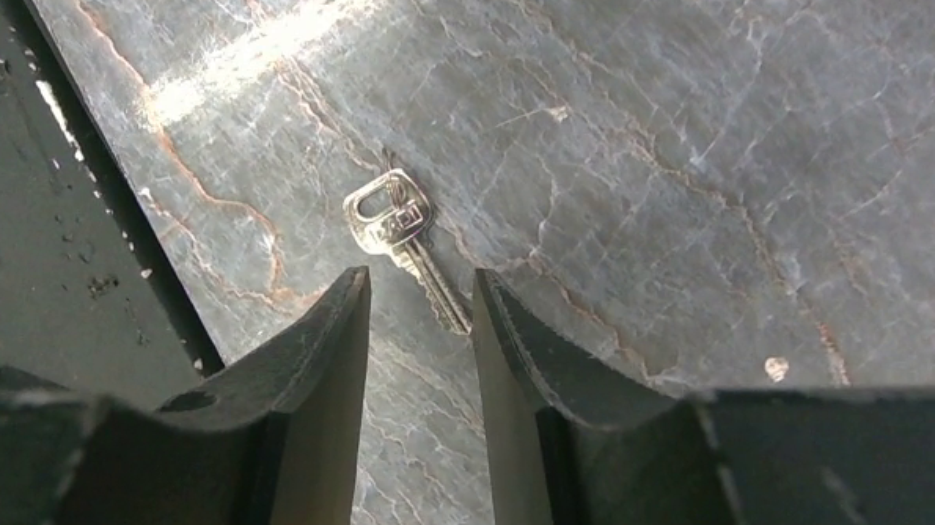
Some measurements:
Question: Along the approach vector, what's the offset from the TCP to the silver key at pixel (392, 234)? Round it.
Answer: ~3 cm

